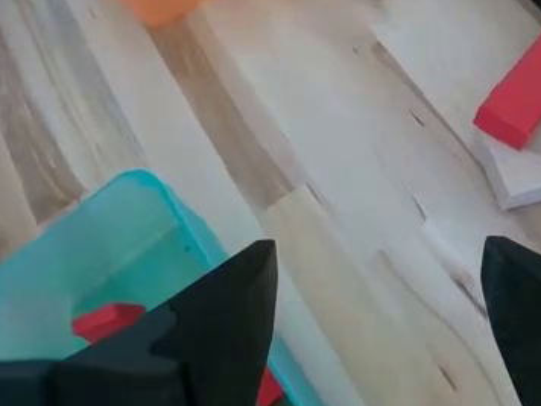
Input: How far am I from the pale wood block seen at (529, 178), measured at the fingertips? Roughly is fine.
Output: 17 cm.
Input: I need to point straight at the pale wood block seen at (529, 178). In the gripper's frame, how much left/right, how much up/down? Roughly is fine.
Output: 9 cm right, 4 cm down.
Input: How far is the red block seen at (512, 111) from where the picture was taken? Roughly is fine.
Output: 26 cm.
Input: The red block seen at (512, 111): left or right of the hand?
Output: Right.
